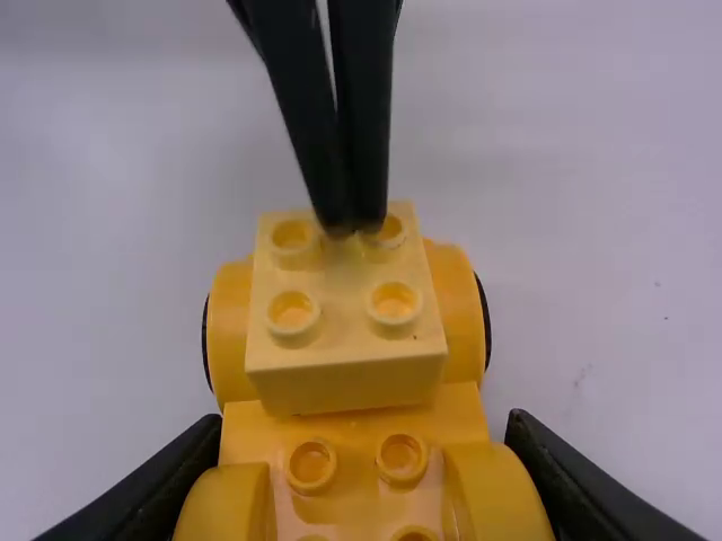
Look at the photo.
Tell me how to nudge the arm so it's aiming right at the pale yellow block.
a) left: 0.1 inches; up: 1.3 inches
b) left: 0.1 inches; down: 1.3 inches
a)
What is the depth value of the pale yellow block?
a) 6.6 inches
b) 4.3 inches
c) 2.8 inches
c)
